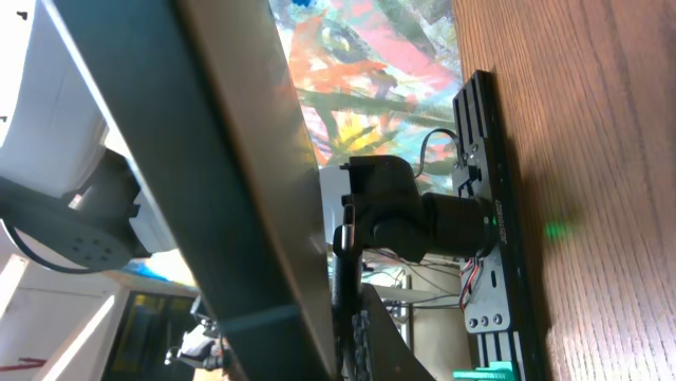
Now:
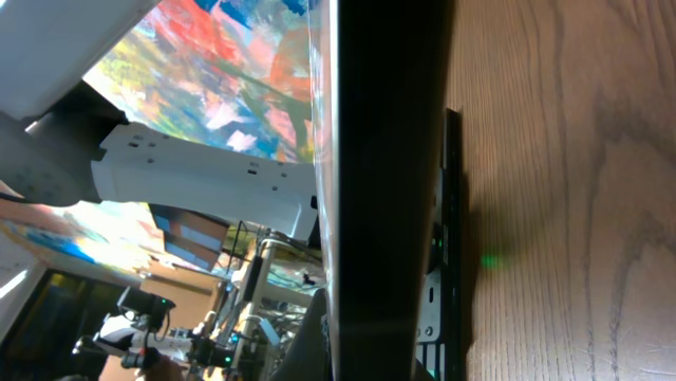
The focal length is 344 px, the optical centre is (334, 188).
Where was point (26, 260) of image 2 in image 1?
[112, 287]
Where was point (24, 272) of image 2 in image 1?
[112, 297]
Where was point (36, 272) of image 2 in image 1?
[122, 296]
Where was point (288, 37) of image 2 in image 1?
[299, 31]
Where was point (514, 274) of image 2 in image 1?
[588, 244]
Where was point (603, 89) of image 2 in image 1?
[674, 3]
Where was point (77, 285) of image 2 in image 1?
[158, 302]
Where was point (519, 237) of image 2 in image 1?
[586, 201]
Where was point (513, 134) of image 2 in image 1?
[560, 84]
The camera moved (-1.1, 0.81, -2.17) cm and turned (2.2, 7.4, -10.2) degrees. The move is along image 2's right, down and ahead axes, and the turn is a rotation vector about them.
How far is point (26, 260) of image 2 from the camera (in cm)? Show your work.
Match in image 1: (112, 287)
Lens distortion: small
Without the rotation = (112, 287) rotated by (-2.2, -7.4, 10.2) degrees = (23, 263)
Shift in x = 23 − 26 = -3 px, too small to triangulate
Depth ≈ 390.3 cm
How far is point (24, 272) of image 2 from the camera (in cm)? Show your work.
Match in image 1: (112, 297)
Lens distortion: small
Without the rotation = (112, 297) rotated by (-2.2, -7.4, 10.2) degrees = (20, 274)
Shift in x = 20 − 24 = -4 px, too small to triangulate
Depth ≈ 389.6 cm
